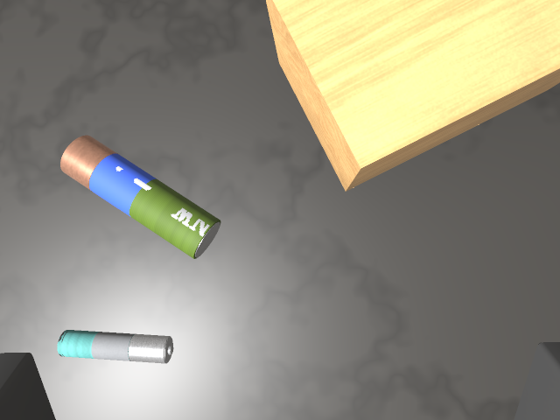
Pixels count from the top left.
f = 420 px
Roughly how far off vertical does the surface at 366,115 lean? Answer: 90 degrees
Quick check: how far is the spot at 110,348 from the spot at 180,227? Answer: 57 mm
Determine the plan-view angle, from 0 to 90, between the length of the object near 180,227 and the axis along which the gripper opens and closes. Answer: 34 degrees
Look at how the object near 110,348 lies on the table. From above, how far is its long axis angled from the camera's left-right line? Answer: 2 degrees
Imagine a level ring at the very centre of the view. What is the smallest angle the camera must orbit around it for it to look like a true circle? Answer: 6 degrees
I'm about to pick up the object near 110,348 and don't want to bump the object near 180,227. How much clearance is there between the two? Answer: 33 mm
